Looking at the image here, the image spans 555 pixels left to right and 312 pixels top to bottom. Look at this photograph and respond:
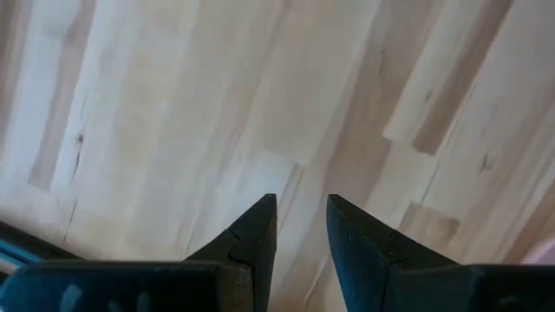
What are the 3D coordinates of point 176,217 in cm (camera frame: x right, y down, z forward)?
(-9.6, 5.5, 26.2)

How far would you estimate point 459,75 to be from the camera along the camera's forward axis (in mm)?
214

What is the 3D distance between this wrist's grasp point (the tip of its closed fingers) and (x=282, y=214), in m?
0.142

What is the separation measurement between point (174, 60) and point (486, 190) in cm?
27.9

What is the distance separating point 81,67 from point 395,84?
0.273m

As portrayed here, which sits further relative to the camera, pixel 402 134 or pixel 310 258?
pixel 310 258

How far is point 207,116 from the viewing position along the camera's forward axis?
24.4cm

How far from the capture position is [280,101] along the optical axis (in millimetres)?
234

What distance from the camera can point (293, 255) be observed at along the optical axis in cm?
25.2

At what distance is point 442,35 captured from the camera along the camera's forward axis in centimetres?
21.1

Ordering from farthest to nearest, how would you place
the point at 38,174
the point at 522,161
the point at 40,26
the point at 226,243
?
the point at 38,174 → the point at 40,26 → the point at 522,161 → the point at 226,243

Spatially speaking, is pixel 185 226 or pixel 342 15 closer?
pixel 342 15

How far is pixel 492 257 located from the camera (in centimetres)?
23.1

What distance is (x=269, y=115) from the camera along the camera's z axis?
237 mm

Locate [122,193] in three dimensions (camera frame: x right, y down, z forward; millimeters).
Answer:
(-149, 33, 265)

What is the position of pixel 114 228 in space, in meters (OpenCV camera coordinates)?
(-0.161, 0.068, 0.272)

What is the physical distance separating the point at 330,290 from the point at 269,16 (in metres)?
0.242

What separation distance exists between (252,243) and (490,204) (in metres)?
0.239

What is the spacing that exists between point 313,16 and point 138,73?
0.158m

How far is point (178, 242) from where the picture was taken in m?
0.265

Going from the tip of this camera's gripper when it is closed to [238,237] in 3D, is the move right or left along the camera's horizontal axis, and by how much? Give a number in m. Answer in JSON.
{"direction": "left", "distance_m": 0.020}

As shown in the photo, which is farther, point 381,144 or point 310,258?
point 310,258

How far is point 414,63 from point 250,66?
0.130 m

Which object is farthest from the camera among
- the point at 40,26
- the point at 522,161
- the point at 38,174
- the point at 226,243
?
the point at 38,174

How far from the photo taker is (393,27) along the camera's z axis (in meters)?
0.215

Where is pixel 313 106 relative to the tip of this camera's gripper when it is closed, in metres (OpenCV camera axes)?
(0.018, -0.062, 0.122)

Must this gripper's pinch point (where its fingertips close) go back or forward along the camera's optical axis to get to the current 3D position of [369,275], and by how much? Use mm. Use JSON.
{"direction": "back", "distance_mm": 41}
